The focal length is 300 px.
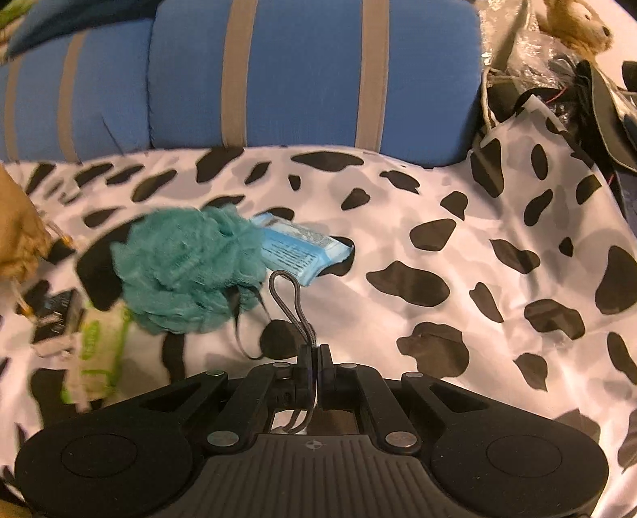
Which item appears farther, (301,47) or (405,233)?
(301,47)

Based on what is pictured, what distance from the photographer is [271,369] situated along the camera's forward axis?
0.09m

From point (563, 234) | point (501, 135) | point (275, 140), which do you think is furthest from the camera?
point (275, 140)

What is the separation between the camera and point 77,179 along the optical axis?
45.1cm

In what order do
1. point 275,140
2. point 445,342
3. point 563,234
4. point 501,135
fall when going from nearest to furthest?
point 445,342 → point 563,234 → point 501,135 → point 275,140

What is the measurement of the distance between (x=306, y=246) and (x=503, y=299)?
225 millimetres

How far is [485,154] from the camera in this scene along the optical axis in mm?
402

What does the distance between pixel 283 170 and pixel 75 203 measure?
0.34 meters

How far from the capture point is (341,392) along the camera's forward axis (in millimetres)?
91

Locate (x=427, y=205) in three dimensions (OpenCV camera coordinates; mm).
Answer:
(142, -71, 376)

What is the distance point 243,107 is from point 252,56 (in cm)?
8.9

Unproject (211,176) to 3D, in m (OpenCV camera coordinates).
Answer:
(-0.166, -0.131, 0.443)

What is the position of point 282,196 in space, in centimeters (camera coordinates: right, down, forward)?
(-4.8, -8.3, 39.7)

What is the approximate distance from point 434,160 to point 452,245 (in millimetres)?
210

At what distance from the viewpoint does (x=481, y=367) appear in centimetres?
21.3

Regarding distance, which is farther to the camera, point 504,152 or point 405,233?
point 504,152

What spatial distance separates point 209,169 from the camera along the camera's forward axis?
1.485 ft

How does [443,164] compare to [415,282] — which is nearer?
[415,282]

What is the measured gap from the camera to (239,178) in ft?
1.42

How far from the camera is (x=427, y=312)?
0.861ft

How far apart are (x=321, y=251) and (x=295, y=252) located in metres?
0.03

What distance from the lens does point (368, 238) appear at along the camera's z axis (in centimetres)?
33.0

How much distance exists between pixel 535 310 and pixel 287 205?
324 mm
